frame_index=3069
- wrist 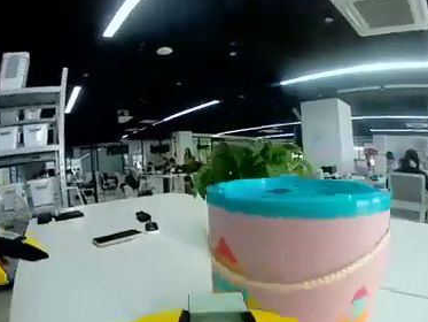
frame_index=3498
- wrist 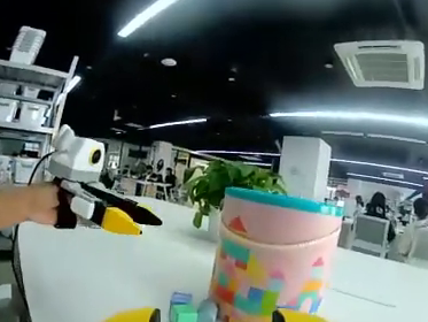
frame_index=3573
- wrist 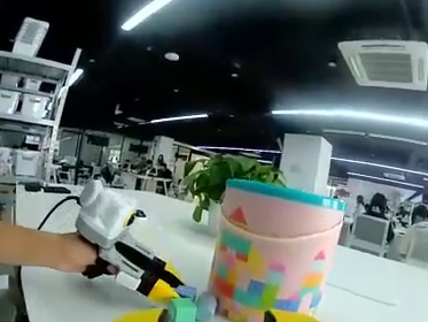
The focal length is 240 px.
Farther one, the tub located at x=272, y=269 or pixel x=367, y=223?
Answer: pixel x=367, y=223
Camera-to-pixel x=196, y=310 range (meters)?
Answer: 0.28 meters
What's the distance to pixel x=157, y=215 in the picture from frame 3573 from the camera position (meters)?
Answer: 1.03 meters
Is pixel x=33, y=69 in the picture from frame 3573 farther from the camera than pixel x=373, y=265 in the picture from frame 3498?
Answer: yes
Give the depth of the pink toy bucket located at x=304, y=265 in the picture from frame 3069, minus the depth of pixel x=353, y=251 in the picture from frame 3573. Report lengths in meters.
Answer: -0.77 meters
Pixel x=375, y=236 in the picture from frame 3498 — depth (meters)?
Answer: 2.12 meters
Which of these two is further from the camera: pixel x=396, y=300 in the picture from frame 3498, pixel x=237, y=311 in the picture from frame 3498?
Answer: pixel x=396, y=300 in the picture from frame 3498
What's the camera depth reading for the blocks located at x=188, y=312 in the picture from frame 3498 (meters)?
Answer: 0.27 meters
